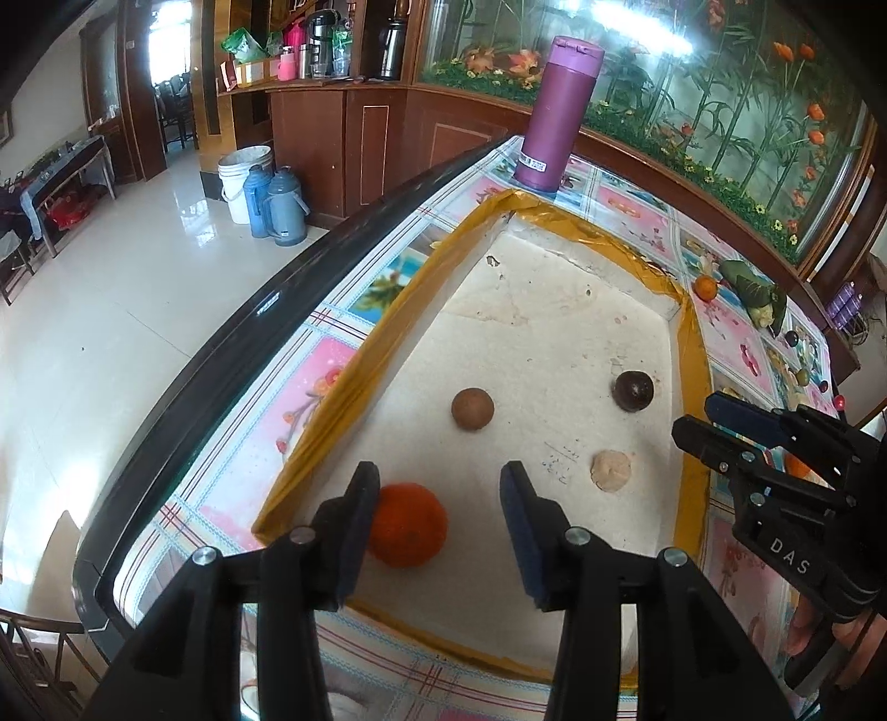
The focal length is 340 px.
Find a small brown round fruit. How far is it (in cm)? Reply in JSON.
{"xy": [472, 406], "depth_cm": 16.1}
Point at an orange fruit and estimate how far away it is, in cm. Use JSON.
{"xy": [408, 534], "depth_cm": 11.2}
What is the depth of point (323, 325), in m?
0.20
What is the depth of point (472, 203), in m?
0.31
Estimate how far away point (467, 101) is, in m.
0.91
